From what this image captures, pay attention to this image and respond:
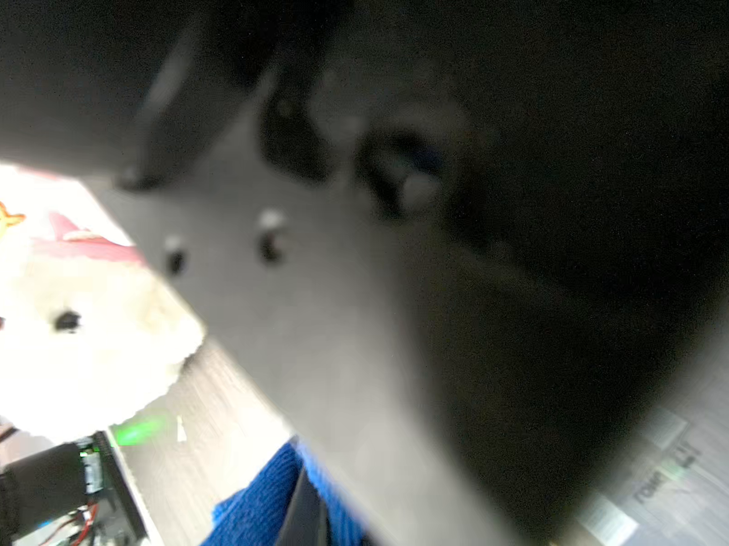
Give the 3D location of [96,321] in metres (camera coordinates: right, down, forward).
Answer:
(-0.168, 0.029, 0.188)

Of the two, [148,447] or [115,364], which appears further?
[148,447]

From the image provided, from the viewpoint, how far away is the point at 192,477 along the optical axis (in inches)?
9.93

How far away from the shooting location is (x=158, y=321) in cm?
20.9

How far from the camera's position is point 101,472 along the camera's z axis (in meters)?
0.318

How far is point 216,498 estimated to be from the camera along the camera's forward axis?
0.776ft

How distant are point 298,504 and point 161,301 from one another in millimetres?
197

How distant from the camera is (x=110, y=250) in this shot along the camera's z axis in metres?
0.203

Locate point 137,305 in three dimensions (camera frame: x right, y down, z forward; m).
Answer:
(-0.151, 0.020, 0.201)

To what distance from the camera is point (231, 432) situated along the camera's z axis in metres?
0.226

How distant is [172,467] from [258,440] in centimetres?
12.2

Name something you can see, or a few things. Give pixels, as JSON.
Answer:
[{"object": "cloth", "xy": [259, 501]}]

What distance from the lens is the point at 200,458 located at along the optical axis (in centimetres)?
24.6

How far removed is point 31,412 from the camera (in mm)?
180

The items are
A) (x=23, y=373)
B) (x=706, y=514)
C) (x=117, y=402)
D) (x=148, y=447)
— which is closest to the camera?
(x=706, y=514)

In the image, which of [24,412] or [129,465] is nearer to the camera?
[24,412]

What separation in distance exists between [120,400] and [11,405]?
5.2cm

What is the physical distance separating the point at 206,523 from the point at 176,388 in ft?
0.338
